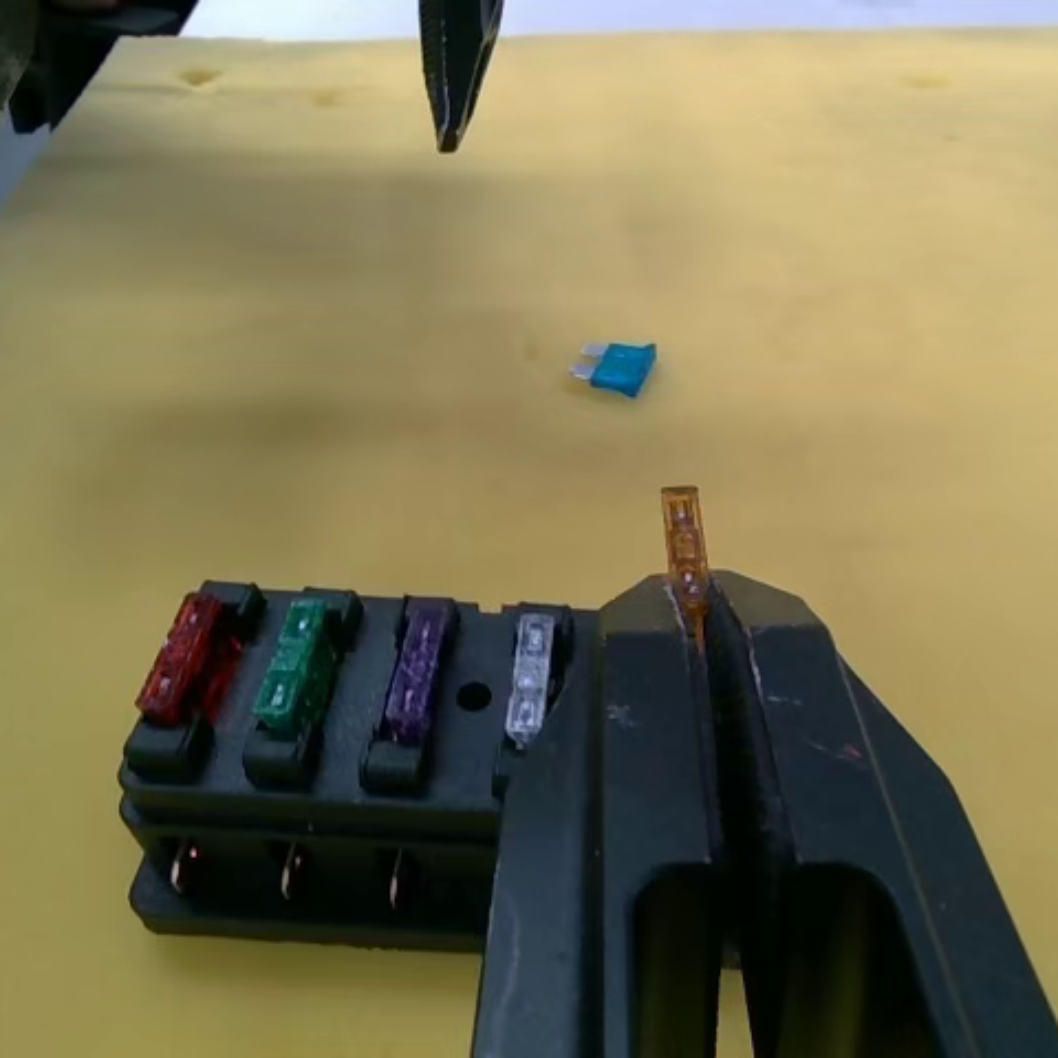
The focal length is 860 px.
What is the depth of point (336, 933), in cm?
12.1
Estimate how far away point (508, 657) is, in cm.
12.8
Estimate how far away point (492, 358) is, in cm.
21.3
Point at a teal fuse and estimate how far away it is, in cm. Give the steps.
Location: (294, 695)
Opposite edges: (279, 736), (325, 607)
Span in pixels = √((325 − 279)² + (736 − 607)²) = 137 px
Actual span ≈ 2.0 cm
Depth = focal length × actual span / span in pixels = 860 × 2.0 / 137 = 12.6 cm
